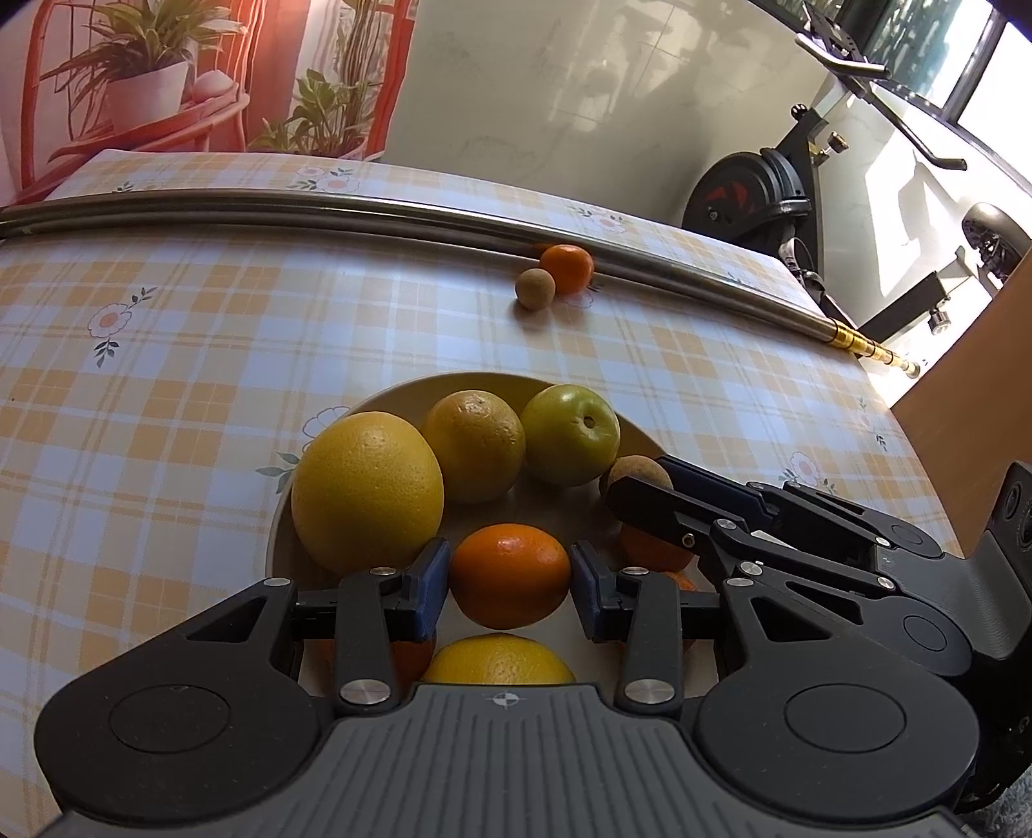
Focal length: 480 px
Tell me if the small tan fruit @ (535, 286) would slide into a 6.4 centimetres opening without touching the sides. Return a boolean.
true
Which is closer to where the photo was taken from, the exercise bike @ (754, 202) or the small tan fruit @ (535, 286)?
small tan fruit
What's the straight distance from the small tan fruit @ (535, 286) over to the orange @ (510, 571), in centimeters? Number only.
22.5
